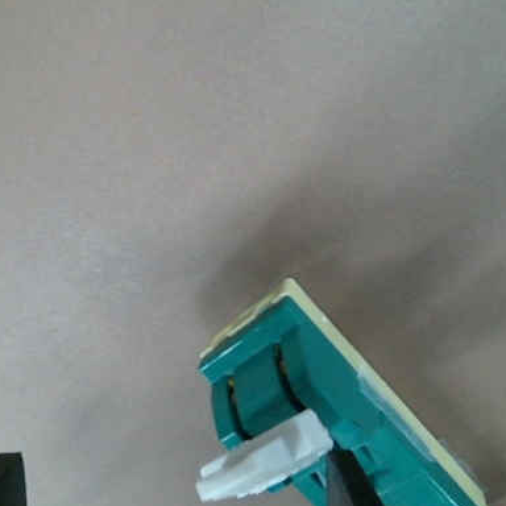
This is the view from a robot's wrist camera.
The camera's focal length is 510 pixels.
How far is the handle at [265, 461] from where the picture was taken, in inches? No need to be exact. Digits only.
6

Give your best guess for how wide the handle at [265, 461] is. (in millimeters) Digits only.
14

